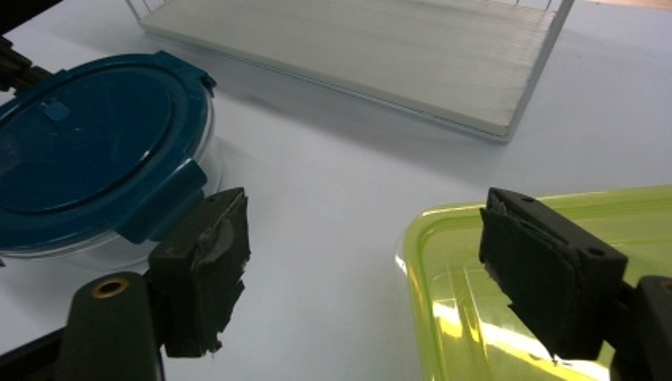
point-to-point distance the round container at [97, 159]–pixel [381, 329] = 0.176 m
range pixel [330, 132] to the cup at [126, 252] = Not found
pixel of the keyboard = Not found
yellow-green lid in view = 1
